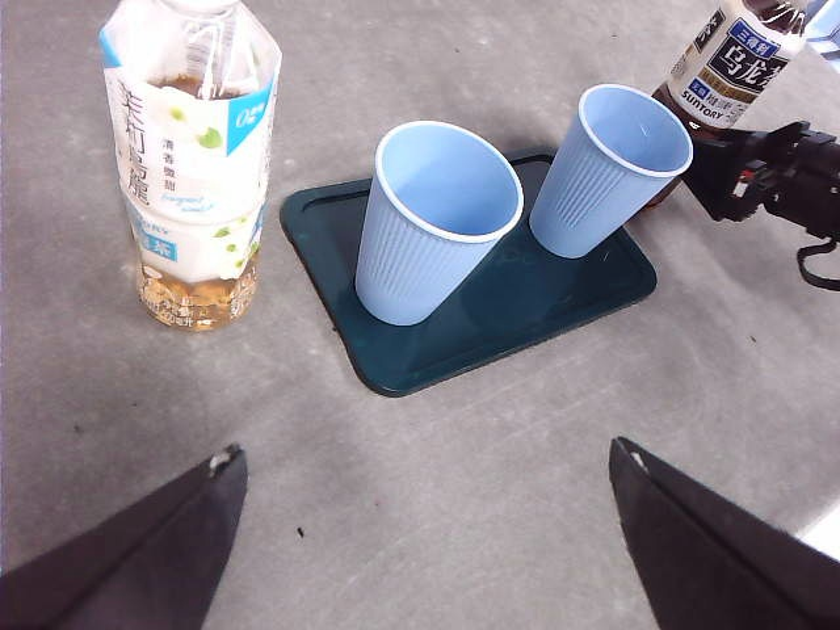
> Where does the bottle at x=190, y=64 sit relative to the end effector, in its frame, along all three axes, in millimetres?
left by 87 mm; up by 80 mm; forward by 129 mm
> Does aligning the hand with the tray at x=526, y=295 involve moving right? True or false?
true
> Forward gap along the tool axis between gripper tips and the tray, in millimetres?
about 309 mm
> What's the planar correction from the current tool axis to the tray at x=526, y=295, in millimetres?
right by 70 mm; down by 68 mm
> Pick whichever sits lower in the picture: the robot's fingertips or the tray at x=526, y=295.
the robot's fingertips
